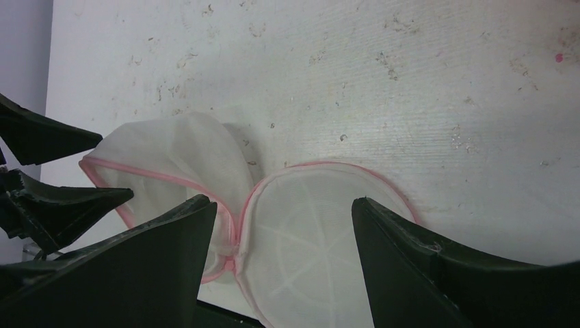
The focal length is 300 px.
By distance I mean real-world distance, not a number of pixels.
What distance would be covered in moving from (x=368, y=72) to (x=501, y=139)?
0.109 metres

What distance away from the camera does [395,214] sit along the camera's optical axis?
112mm

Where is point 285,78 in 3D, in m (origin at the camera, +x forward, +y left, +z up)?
(0.296, 0.002, 0.085)

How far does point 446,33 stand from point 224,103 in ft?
0.748

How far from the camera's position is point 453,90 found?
213 millimetres

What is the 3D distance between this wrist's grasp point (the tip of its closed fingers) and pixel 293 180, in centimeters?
13.3

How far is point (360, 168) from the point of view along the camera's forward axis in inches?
9.65

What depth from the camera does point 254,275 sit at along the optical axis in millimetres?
298

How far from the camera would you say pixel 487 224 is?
0.644 ft

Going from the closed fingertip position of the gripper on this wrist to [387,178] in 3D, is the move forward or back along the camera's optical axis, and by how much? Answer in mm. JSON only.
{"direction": "forward", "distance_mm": 85}

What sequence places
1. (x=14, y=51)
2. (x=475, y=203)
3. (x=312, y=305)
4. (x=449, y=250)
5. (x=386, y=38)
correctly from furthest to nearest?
1. (x=14, y=51)
2. (x=312, y=305)
3. (x=386, y=38)
4. (x=475, y=203)
5. (x=449, y=250)

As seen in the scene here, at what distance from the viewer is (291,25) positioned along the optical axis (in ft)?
0.973

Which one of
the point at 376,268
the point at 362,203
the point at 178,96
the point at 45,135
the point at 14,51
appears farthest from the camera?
the point at 14,51

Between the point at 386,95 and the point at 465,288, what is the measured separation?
0.670 feet

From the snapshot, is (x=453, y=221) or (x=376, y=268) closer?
(x=376, y=268)

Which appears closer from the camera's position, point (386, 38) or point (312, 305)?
point (386, 38)

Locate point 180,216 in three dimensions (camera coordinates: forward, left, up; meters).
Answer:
(0.107, 0.039, -0.019)

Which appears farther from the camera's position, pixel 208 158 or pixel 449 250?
pixel 208 158

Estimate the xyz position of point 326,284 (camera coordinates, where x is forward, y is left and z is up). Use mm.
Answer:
(257, -34, -105)

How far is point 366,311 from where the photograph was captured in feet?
0.776

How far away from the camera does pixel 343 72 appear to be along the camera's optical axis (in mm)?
262

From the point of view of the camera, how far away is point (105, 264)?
6.3 cm

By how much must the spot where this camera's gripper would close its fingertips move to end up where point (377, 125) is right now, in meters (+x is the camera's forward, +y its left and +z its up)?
(0.093, -0.076, 0.049)

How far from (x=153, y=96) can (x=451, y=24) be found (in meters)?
0.372

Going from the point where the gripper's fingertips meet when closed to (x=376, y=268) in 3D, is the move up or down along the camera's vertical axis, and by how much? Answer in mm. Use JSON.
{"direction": "down", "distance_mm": 21}

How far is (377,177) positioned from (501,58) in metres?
0.117

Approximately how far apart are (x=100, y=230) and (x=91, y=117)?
0.202m
